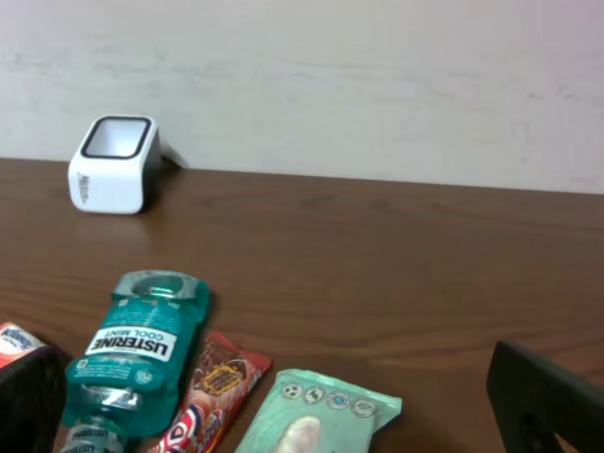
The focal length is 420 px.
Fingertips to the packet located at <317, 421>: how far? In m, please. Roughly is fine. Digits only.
0.15
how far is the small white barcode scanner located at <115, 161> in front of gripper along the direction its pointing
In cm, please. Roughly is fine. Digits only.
39
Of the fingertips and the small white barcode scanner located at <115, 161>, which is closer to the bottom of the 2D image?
the fingertips
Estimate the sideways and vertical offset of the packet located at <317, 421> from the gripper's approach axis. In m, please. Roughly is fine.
right 0.03; down 0.12
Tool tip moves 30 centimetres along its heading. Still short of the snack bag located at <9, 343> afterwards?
no
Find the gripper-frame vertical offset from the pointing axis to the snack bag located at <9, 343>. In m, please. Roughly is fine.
down 0.11
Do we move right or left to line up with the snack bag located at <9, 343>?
left
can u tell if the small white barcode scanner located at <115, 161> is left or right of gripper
left
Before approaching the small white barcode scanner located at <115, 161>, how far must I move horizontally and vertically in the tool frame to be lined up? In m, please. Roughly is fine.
left 0.18; down 0.05
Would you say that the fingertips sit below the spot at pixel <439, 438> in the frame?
no
